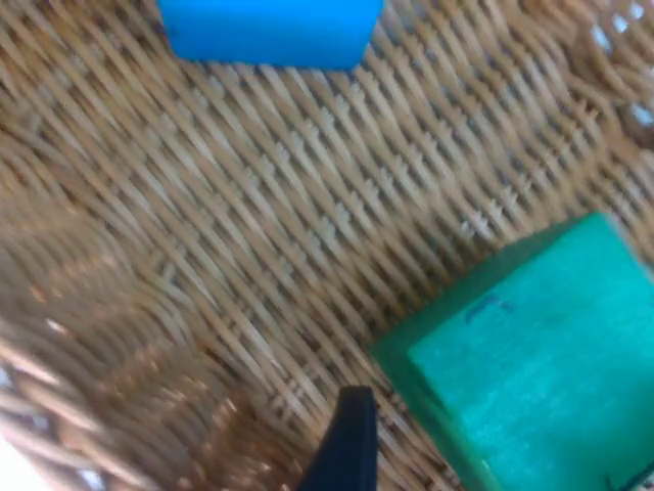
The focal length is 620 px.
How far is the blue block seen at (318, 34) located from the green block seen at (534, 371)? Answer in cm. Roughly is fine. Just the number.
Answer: 9
